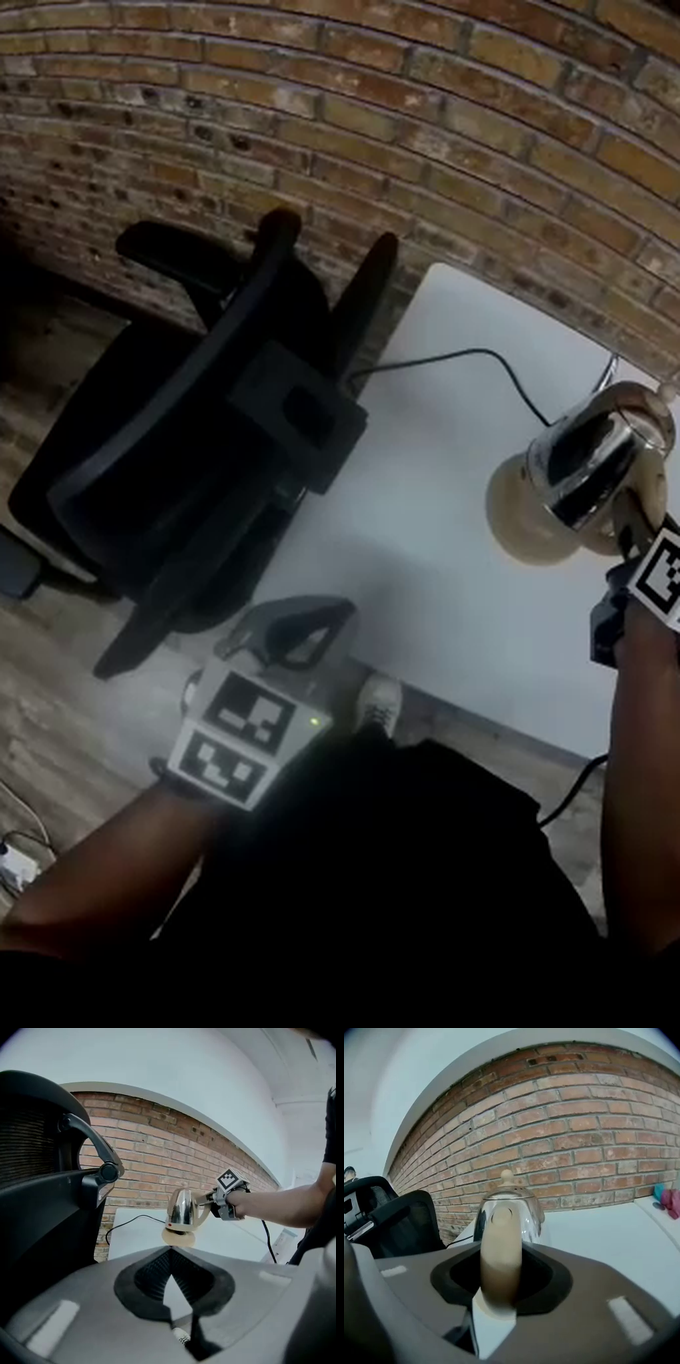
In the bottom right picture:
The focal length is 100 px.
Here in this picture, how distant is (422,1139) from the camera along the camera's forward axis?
46.3 cm

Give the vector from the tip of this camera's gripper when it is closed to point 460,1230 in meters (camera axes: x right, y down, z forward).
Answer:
(-0.394, 0.232, 0.607)

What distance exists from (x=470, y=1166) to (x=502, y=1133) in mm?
224

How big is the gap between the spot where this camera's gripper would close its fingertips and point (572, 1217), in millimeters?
355

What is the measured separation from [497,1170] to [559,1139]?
0.917 ft

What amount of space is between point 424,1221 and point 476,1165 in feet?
1.083

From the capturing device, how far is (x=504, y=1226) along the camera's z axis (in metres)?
0.095

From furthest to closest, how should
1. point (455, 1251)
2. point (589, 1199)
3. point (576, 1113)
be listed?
point (589, 1199) → point (576, 1113) → point (455, 1251)

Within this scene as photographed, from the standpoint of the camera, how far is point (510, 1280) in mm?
75

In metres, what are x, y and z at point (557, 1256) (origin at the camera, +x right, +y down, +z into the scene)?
(0.037, 0.048, 0.071)

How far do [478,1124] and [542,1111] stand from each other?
26.7 centimetres

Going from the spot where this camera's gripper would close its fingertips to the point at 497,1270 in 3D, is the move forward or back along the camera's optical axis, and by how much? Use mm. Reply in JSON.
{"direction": "back", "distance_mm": 33}

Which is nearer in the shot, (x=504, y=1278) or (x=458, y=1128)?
(x=504, y=1278)

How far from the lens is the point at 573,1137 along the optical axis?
294mm

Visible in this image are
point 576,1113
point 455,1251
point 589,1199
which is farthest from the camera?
point 589,1199

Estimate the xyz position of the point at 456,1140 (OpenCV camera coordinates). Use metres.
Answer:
(-0.275, -0.277, 0.411)

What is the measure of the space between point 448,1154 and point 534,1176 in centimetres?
46.8

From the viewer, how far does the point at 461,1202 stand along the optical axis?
0.575m

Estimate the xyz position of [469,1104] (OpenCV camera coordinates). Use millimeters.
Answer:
(-188, -411, 320)

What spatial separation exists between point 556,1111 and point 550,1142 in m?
0.119

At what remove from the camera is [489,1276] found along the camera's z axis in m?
0.074

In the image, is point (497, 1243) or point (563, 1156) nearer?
point (497, 1243)

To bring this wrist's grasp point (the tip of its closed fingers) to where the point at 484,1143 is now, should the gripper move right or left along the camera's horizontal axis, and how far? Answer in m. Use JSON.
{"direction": "left", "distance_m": 0.106}

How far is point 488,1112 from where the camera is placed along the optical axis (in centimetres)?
32.4

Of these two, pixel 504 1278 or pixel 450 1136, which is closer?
pixel 504 1278

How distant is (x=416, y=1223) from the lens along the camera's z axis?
262mm

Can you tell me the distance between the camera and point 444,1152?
0.457 meters
